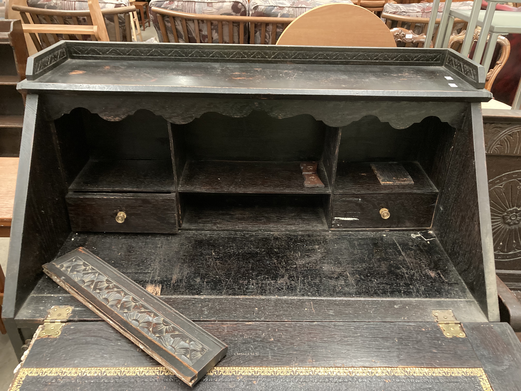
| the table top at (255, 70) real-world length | 34.3 inches |
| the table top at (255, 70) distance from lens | 40.3 inches |
